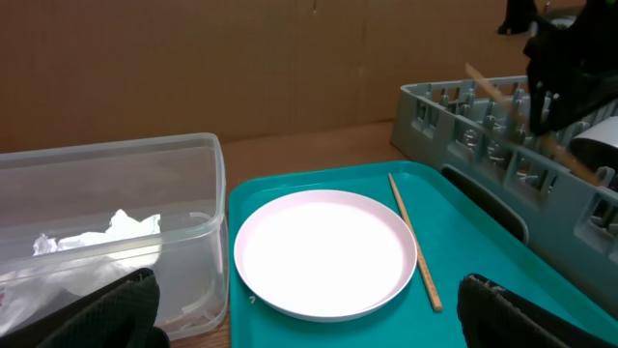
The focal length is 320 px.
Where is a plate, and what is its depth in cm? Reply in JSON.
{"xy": [323, 253], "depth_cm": 33.4}
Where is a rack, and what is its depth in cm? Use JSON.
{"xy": [463, 126], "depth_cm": 41.9}
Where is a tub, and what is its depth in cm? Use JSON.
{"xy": [116, 193], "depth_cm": 36.6}
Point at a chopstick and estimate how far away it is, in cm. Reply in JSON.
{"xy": [422, 263], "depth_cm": 32.3}
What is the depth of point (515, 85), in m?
0.63
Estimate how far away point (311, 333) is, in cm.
25.9
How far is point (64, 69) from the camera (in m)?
0.48
